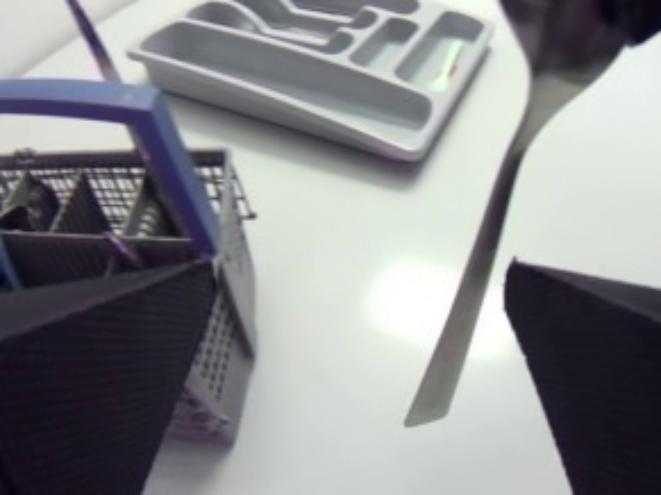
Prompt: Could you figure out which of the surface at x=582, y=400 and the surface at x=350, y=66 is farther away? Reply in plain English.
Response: Measured from the camera, the farther of the surface at x=582, y=400 and the surface at x=350, y=66 is the surface at x=350, y=66.

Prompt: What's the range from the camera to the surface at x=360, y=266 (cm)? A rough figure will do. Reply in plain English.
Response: The distance from the camera to the surface at x=360, y=266 is 39 cm.

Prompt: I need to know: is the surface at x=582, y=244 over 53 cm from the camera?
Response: no

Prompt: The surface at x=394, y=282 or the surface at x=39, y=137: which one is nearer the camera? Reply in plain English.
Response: In this photo, of the surface at x=394, y=282 and the surface at x=39, y=137, the one closer to the camera is the surface at x=394, y=282.

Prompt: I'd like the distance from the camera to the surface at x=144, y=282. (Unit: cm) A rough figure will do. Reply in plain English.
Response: The surface at x=144, y=282 lies at roughly 9 cm from the camera.

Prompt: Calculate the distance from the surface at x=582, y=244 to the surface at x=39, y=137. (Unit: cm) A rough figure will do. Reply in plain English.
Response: Measured in 3D, the distance from the surface at x=582, y=244 to the surface at x=39, y=137 is 58 cm.

